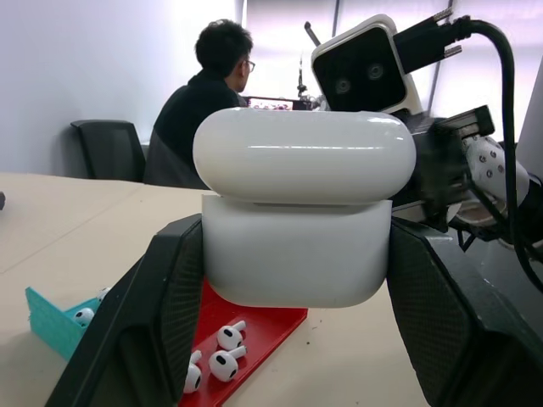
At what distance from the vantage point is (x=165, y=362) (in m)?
0.064

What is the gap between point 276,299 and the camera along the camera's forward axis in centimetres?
8.8

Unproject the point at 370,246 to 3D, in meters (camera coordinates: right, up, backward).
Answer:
(0.025, -0.010, -0.085)

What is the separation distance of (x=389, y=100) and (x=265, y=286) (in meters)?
0.132

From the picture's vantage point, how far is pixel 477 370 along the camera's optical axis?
6.0 cm

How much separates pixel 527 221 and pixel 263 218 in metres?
0.252

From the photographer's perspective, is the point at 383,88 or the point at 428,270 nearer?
the point at 428,270

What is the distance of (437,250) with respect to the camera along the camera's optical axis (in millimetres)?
71

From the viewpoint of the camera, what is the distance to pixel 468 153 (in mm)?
230

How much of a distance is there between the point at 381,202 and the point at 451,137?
0.290 ft

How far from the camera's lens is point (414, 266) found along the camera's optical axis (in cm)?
7.7

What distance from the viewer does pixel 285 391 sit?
0.207m

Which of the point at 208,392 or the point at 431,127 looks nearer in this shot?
the point at 431,127

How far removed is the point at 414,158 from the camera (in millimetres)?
83

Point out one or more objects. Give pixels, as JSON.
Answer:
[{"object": "seated person", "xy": [198, 110]}, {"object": "black chair", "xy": [110, 149]}, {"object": "white wall", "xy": [86, 68]}]

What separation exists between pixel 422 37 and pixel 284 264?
0.461 feet

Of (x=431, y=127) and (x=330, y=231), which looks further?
(x=431, y=127)

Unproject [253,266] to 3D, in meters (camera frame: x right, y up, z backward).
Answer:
(-0.004, -0.016, -0.086)
